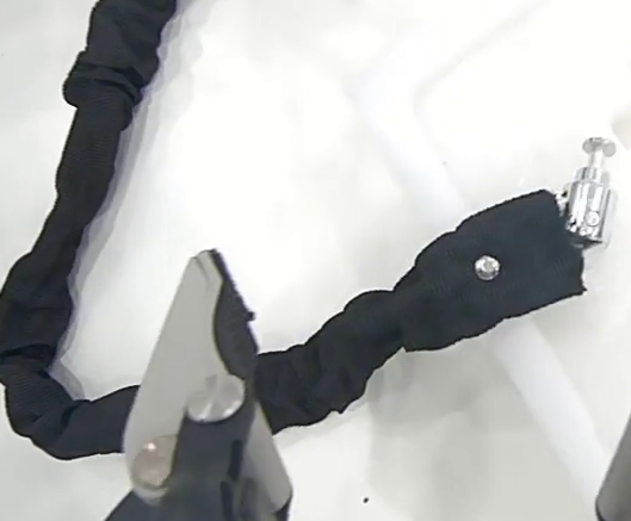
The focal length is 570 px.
the point at column 296, row 430 to the chrome pin at column 588, row 197 straight line (centimetres): 15
viewer distance to the point at column 270, row 79 (centimetres): 26
depth reading for the chrome pin at column 588, row 197 (centimetres): 16
distance from camera to the point at column 220, row 109 (centimetres): 27
the point at column 156, row 426 camera depth (centimetres): 10
the point at column 331, row 119 z-depth (centimetres): 25
the point at column 432, row 153 observed depth (centimetres): 19
nearer the camera, the point at column 412, row 316 or the point at column 296, row 430: point at column 412, row 316
